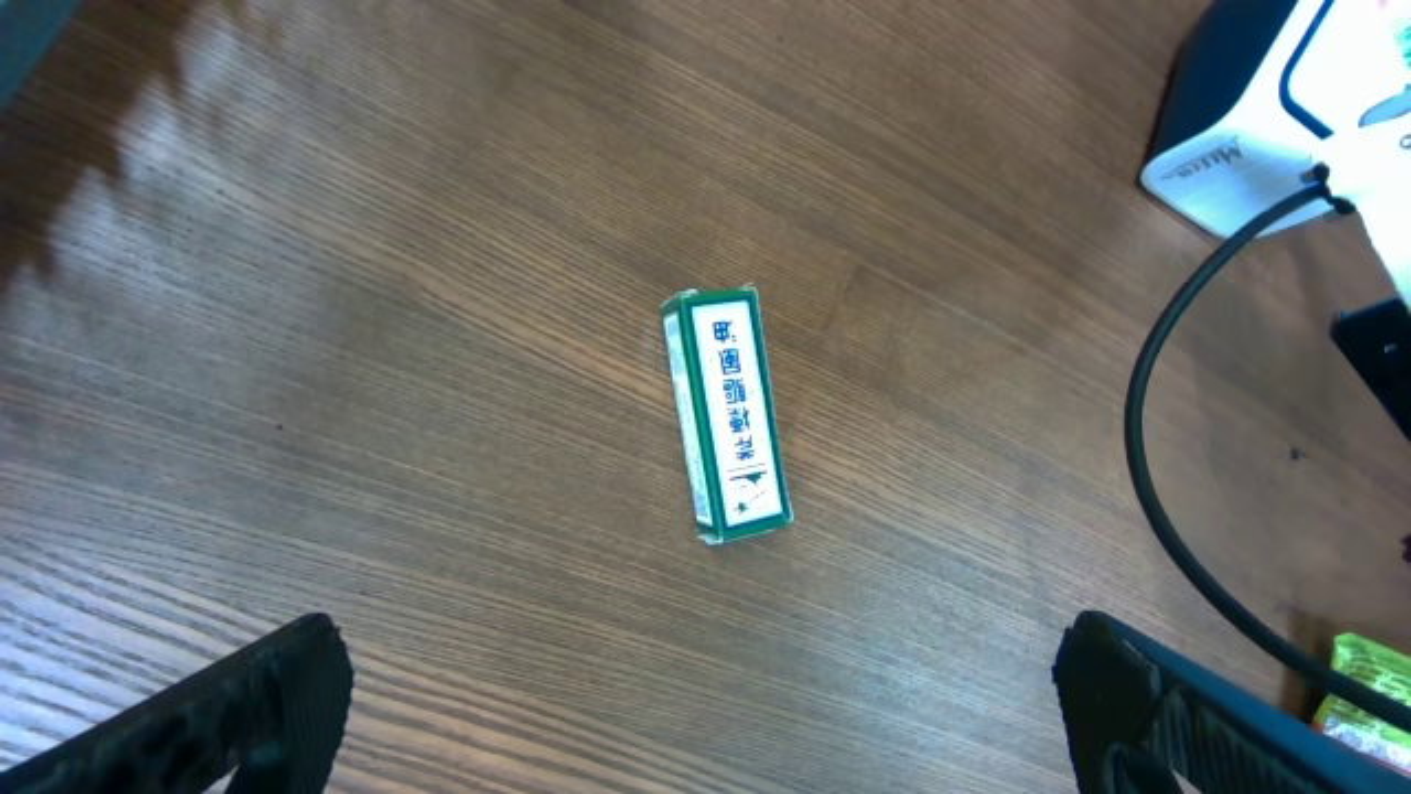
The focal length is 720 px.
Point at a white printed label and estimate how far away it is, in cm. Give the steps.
Position in the image: (733, 376)
Opposite edges: (719, 302), (754, 520)
Apparent span = sqrt((754 - 719)^2 + (520 - 302)^2) = 221 px
True span ≈ 8.4 cm
Depth = focal length * true span / apparent span = 720 * 8.4 / 221 = 27.4 cm
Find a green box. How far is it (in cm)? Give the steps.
Position in the image: (713, 327)
Opposite edges: (707, 294), (747, 537)
Apparent span = sqrt((747 - 707)^2 + (537 - 294)^2) = 246 px
True span ≈ 9.3 cm
Depth = focal length * true span / apparent span = 720 * 9.3 / 246 = 27.2 cm
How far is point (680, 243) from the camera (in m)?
0.297
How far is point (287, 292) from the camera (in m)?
0.248
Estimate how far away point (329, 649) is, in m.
0.091
